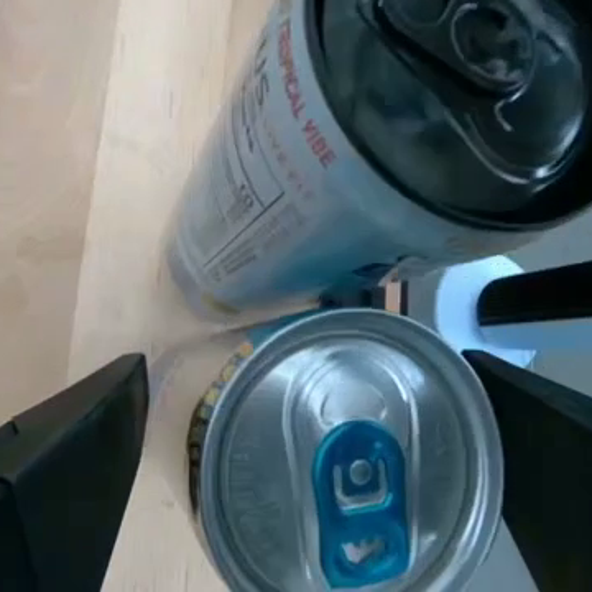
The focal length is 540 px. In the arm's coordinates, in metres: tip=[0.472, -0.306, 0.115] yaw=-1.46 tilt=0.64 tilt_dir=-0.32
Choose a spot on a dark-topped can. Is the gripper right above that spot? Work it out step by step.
Dark-topped can: at (418, 114)
Going straight down, the gripper lands at: (300, 384)
Offset right in the picture ≈ -0.004 m
Offset up in the picture ≈ 0.032 m
Picture right, in the arm's axes = (cos(yaw), sin(yaw)) = (cos(-1.46), sin(-1.46)) = (0.111, -0.994)
Picture up, in the arm's axes = (-sin(yaw), cos(yaw)) = (0.994, 0.111)
Move = offset right · picture right + offset up · picture up = -0.004 · (0.111, -0.994) + 0.032 · (0.994, 0.111) = (0.031, 0.008) m
Target = tip + move = (0.472, -0.306) + (0.031, 0.008) = (0.503, -0.298) m
Distance to move = √(0.031² + 0.008²) = 0.032 m
Lined up (within 0.02 m)? 0.032 ≥ 0.02, so no
